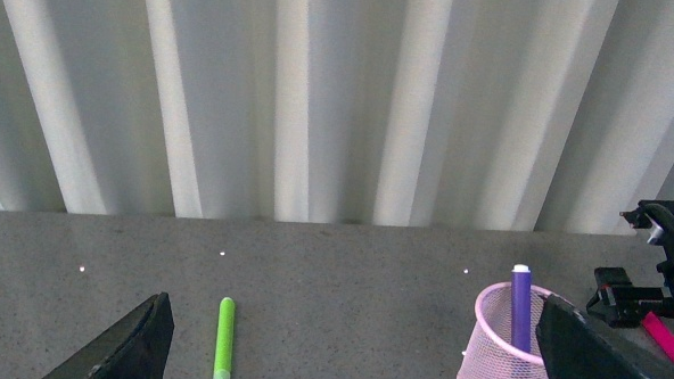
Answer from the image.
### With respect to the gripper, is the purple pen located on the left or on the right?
Right

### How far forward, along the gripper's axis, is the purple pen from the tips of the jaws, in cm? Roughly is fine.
About 23 centimeters

